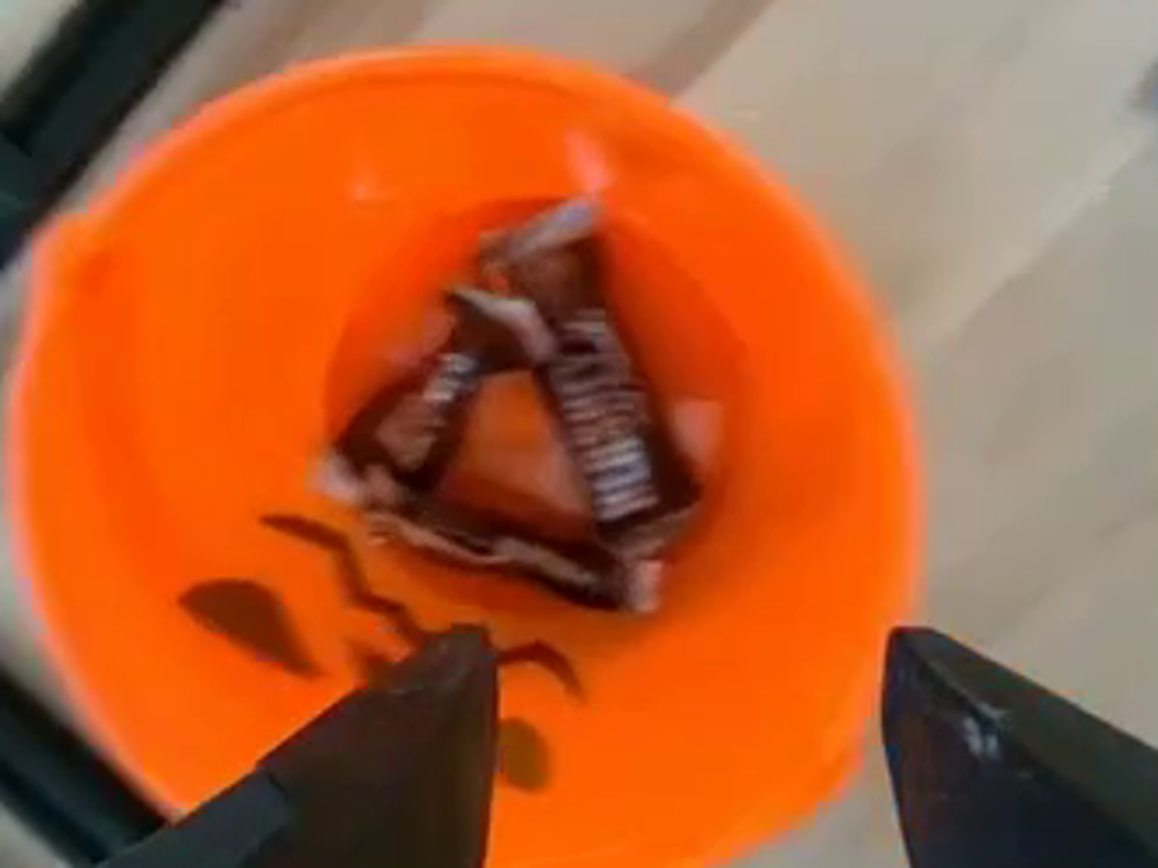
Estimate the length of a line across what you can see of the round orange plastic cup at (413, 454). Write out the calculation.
Real size ≈ 14.6 cm
Edges: (29, 326), (902, 617)
Size in pixels = sqrt((902 - 29)^2 + (617 - 326)^2) = 920 px
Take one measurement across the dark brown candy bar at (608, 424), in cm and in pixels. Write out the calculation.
Real size ≈ 8.6 cm
Edges: (534, 219), (654, 551)
Size in pixels = sqrt((654 - 534)^2 + (551 - 219)^2) = 353 px
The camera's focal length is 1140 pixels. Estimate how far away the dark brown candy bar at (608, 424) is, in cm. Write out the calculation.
Distance from the camera = focal length * real size / size in pixels = 1140 * 8.6 / 353 = 27.8 cm
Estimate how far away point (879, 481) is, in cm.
17.8
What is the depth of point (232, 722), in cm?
21.8
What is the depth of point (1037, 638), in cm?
29.7
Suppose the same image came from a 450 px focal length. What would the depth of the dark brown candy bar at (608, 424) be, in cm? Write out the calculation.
Distance from the camera = focal length * real size / size in pixels = 450 * 8.6 / 353 = 11.0 cm
